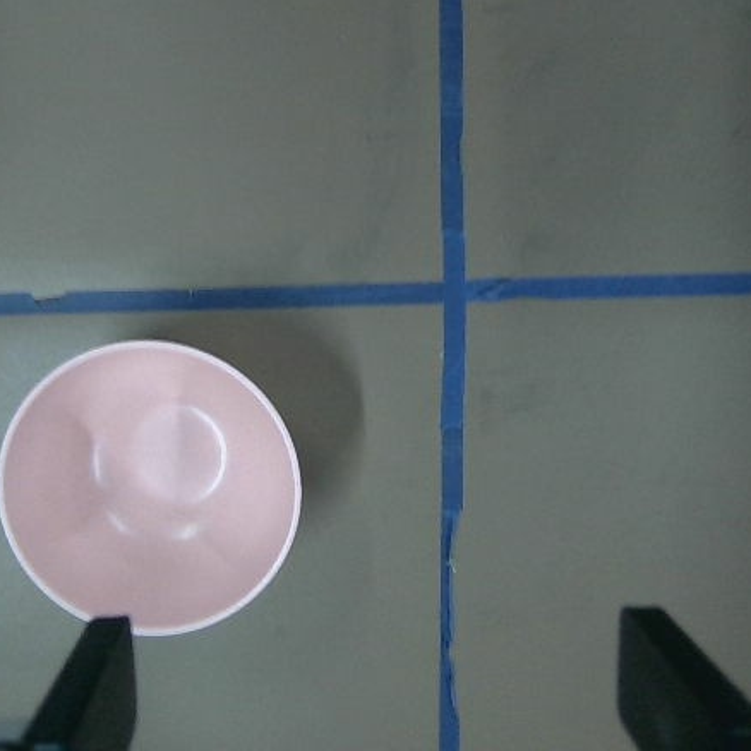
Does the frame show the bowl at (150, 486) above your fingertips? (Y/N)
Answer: Y.
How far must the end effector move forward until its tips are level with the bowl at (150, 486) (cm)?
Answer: 19.8 cm.
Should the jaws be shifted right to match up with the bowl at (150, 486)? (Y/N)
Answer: N.
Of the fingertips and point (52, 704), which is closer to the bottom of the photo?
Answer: Point (52, 704).
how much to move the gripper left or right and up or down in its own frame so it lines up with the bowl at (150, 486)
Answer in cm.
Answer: 8.7 cm to the left, then 2.8 cm down.
